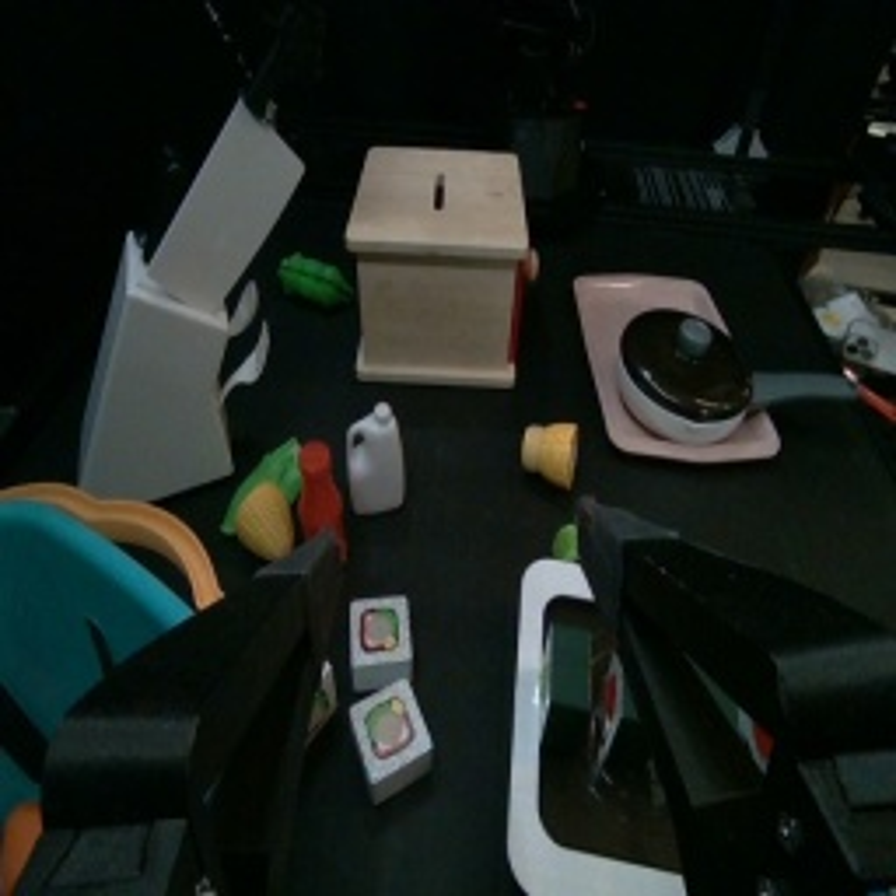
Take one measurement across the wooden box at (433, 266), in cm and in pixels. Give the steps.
Real span ≈ 12.7 cm
Opposite edges: (360, 262), (517, 271)
Apparent span = sqrt((517 - 360)^2 + (271 - 262)^2) = 157 px
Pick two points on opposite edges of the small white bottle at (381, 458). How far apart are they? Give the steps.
Real span ≈ 3.6 cm
Opposite edges: (348, 458), (400, 458)
Apparent span = 400 - 348 = 52 px
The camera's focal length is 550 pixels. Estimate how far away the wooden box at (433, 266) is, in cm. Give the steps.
Depth = focal length * real span / apparent span = 550 * 12.7 / 157 = 44.5 cm
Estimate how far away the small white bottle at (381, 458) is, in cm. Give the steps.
Depth = focal length * real span / apparent span = 550 * 3.6 / 52 = 38.1 cm
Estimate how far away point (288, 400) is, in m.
0.479
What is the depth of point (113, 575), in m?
0.231
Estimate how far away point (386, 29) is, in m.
0.778
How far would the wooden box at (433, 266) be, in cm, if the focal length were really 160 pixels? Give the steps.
Depth = focal length * real span / apparent span = 160 * 12.7 / 157 = 12.9 cm
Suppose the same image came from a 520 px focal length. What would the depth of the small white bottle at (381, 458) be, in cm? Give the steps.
Depth = focal length * real span / apparent span = 520 * 3.6 / 52 = 36.0 cm
